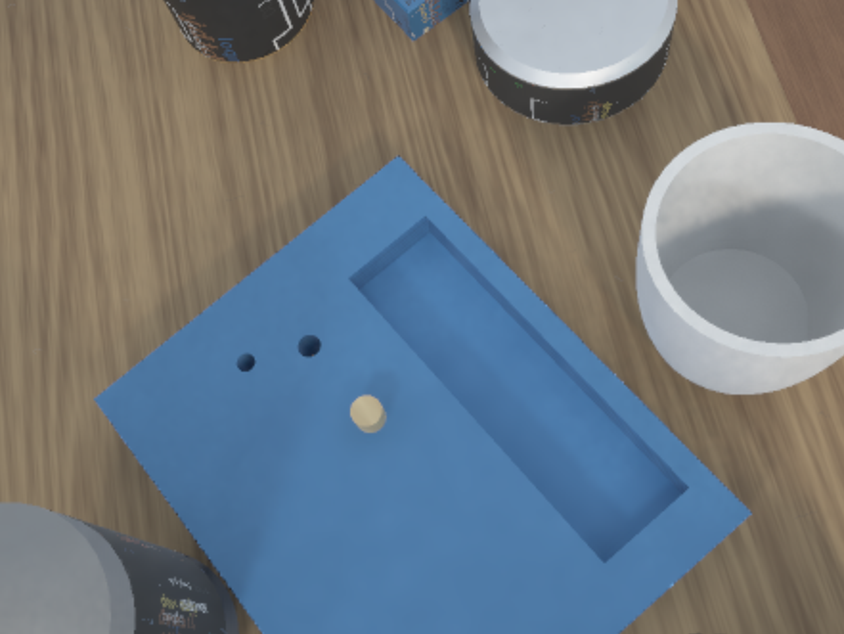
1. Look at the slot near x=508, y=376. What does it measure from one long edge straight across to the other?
Roughly 0.040 m
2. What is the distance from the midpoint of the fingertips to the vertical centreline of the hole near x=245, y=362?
Roughly 0.153 m
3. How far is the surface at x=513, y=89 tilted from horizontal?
Roughly 90°
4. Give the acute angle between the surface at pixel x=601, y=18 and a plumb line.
Roughly 90°
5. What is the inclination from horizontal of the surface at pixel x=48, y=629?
Roughly 56°
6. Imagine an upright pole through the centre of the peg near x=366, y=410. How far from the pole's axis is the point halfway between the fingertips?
Roughly 0.106 m
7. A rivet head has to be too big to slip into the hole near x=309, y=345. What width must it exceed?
Roughly 0.009 m
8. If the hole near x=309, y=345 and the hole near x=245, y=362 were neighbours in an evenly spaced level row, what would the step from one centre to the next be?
Roughly 0.026 m
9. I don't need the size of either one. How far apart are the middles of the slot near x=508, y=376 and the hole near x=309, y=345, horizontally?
Roughly 0.078 m
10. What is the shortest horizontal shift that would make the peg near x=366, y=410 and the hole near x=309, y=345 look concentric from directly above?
Roughly 0.039 m
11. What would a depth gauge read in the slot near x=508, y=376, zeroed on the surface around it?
Roughly 0.015 m
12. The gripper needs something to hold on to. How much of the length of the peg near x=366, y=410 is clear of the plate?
Roughly 0.010 m
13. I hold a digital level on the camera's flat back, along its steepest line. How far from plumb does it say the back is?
Roughly 68°
